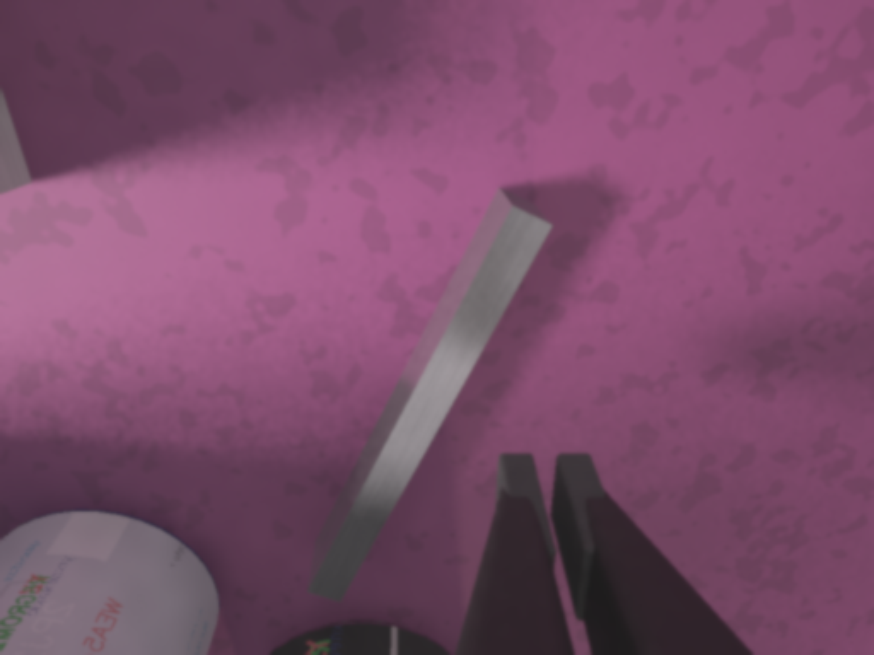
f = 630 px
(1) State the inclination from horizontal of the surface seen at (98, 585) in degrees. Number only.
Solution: 90
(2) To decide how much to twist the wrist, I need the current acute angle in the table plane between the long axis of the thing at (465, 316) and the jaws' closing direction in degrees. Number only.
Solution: 65
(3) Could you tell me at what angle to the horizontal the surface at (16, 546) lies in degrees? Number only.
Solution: 89
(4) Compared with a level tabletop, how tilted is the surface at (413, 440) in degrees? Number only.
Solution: 0
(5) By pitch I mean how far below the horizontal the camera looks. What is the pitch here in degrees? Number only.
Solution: 66
